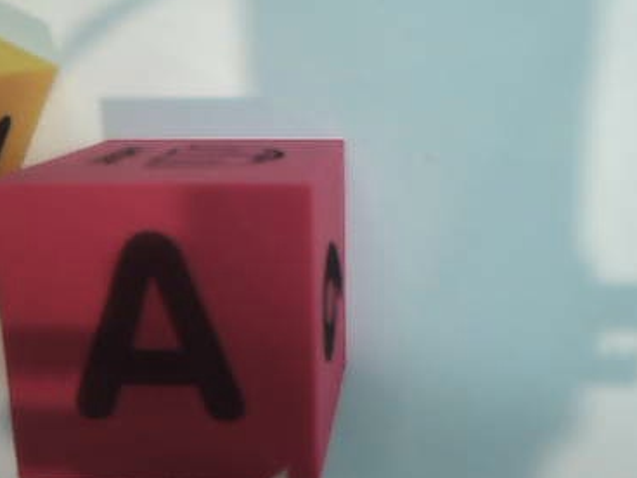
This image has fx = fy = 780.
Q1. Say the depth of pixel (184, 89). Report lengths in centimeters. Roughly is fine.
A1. It's roughly 17 centimeters from the lens.

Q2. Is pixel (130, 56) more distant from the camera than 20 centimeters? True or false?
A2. false

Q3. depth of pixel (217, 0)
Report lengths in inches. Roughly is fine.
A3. 6 inches from the camera.

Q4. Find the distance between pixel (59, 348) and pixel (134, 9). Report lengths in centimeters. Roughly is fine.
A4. Roughly 7 centimeters in a straight line.

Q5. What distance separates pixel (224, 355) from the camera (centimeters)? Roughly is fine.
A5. Estimated at 13 centimeters.

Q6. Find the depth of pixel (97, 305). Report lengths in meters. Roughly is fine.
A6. About 0.13 meters.

